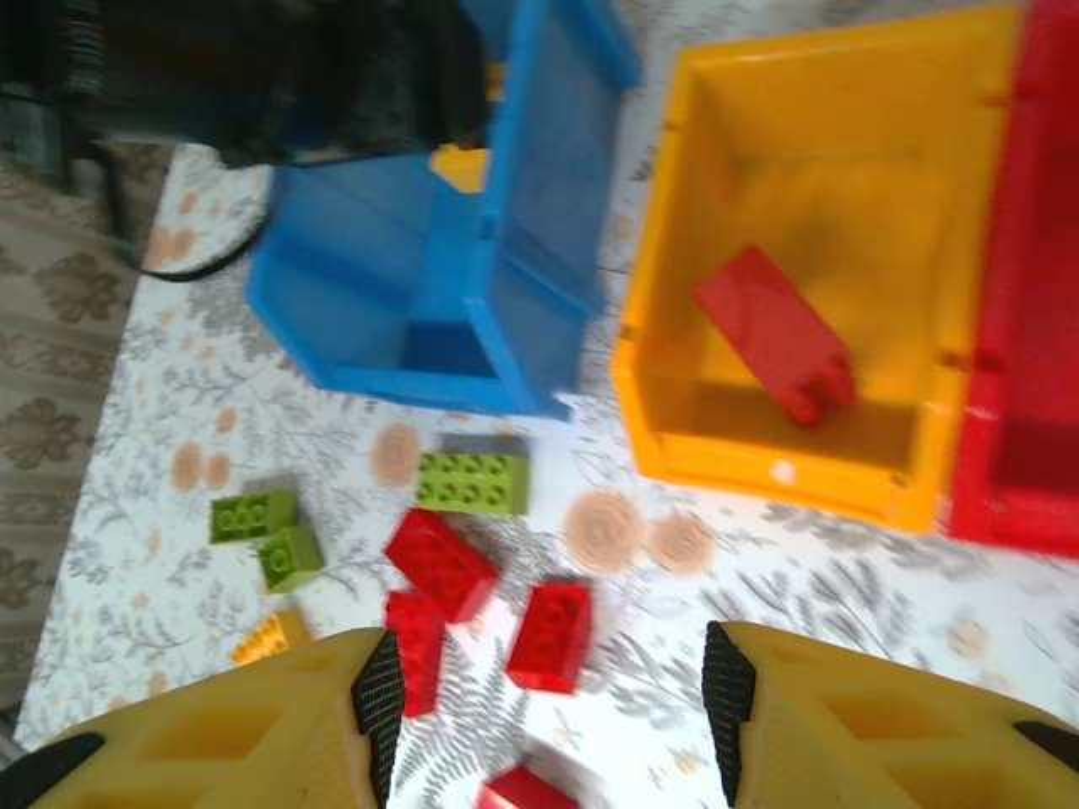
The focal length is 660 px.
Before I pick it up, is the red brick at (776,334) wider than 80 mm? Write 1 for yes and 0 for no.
0
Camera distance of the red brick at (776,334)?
245 mm
